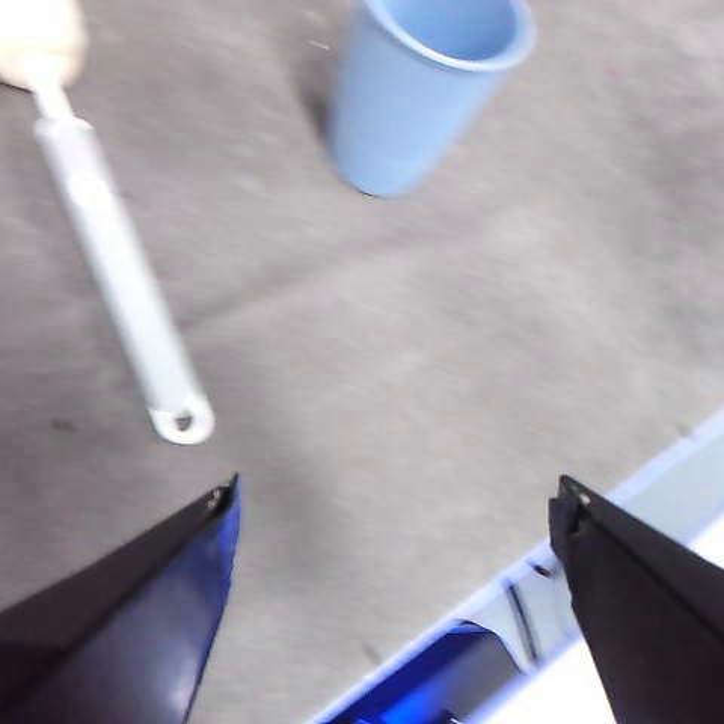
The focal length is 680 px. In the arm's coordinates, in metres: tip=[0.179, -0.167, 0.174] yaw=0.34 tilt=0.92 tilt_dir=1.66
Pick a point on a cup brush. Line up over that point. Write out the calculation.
Cup brush: pixel (116, 278)
Where the gripper would land: (264, 632)
Gap right in the picture ≈ -0.081 m
Gap up in the picture ≈ 0.138 m
Picture right, in the arm's axes = (cos(yaw), sin(yaw)) = (cos(0.34), sin(0.34)) = (0.943, 0.333)
Picture up, in the arm's axes = (-sin(yaw), cos(yaw)) = (-0.333, 0.943)
Move = gap right · picture right + gap up · picture up = -0.081 · (0.943, 0.333) + 0.138 · (-0.333, 0.943) = (-0.122, 0.103) m
Target = tip + move = (0.179, -0.167) + (-0.122, 0.103) = (0.057, -0.064) m
Distance to move = √((-0.122)² + 0.103²) = 0.160 m
Already lined up (within 0.02 m)? 0.160 ≥ 0.02, so no
